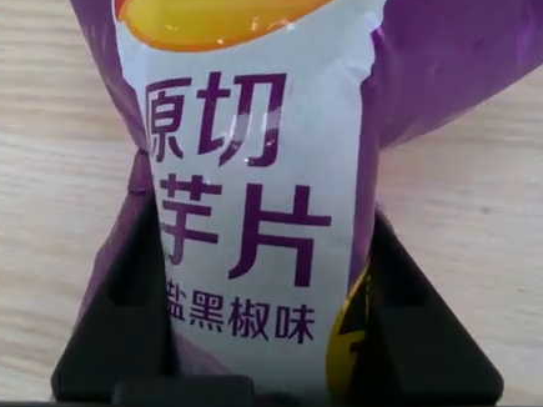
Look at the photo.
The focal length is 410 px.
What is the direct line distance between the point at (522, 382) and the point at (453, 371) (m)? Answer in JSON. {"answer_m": 0.132}
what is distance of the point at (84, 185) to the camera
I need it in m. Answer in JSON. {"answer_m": 0.186}
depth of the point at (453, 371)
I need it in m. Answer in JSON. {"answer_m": 0.070}
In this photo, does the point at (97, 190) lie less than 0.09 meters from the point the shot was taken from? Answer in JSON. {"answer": false}
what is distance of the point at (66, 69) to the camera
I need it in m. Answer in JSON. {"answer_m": 0.191}
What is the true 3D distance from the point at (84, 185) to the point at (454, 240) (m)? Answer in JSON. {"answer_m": 0.168}
